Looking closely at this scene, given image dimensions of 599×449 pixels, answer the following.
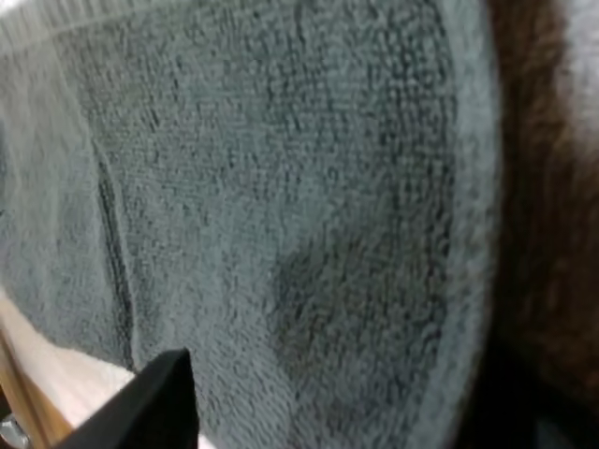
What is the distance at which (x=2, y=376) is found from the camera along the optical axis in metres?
0.56

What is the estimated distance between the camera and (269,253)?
0.13 meters

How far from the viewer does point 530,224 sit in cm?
8.7

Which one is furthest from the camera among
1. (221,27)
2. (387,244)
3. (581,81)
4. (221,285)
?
(221,285)

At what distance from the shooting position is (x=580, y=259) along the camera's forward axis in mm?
83

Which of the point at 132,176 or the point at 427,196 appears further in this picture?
the point at 132,176

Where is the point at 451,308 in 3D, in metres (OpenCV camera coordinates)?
(0.024, 0.012, 0.094)

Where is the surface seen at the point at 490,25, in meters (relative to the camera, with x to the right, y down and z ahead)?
(0.025, -0.029, 0.079)

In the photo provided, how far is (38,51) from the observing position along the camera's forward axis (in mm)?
201

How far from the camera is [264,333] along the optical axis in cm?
14.0

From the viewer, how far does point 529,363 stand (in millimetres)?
96

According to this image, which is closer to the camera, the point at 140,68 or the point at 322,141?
the point at 322,141

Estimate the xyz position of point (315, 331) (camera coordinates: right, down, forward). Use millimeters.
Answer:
(2, 22, 125)

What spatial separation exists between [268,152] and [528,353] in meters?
0.07

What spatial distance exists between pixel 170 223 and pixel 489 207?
0.347 ft

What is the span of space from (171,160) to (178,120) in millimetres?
13

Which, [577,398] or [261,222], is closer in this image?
[577,398]

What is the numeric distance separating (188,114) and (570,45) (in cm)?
9.5

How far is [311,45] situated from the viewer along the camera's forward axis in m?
0.11

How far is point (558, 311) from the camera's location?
0.09 meters

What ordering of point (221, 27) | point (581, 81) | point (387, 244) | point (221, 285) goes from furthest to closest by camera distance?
point (221, 285)
point (221, 27)
point (387, 244)
point (581, 81)

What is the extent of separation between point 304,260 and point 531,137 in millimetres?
56

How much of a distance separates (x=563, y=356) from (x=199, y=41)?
10.0cm
